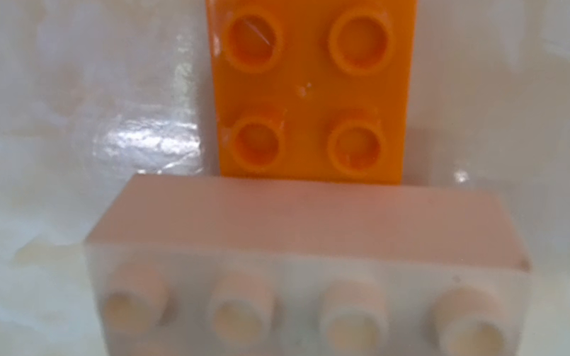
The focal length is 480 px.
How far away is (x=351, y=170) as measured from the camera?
3.01 inches

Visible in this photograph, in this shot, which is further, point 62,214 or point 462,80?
point 62,214

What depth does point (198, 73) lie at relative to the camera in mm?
89

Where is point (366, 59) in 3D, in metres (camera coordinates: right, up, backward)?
(0.012, 0.016, -0.068)

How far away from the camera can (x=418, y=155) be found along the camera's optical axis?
0.093 m

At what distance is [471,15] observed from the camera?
80mm

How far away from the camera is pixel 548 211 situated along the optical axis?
0.097 meters

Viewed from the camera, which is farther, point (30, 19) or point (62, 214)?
point (62, 214)

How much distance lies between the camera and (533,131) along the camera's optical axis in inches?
3.51

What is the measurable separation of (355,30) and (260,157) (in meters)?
0.025

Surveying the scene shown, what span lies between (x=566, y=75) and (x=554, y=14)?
1.1 cm

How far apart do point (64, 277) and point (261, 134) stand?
0.223ft

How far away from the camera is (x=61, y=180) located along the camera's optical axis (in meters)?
0.102

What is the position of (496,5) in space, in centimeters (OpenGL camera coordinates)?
(3.6, 2.8, -7.9)

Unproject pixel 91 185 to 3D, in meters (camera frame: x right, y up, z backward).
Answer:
(-0.041, -0.001, -0.102)

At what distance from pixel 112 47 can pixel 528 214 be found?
0.287 ft

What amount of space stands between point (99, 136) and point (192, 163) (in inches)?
0.77

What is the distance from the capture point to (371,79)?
0.070 m

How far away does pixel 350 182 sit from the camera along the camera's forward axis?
0.080 meters
